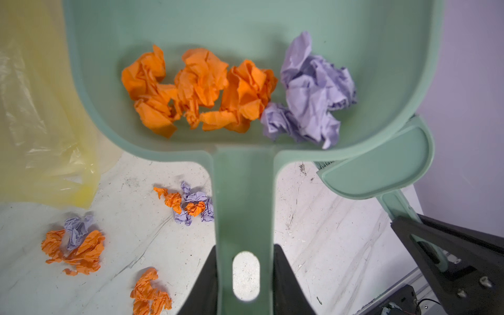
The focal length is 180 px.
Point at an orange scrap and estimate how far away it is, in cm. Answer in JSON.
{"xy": [144, 293], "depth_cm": 28.5}
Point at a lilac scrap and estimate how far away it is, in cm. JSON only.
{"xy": [76, 225], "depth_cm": 27.6}
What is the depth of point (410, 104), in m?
0.060
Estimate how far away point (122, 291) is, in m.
0.289
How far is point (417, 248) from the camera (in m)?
0.174
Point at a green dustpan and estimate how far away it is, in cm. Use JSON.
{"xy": [370, 175], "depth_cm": 19.6}
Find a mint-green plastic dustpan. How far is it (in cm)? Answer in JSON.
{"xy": [359, 24], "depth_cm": 8.6}
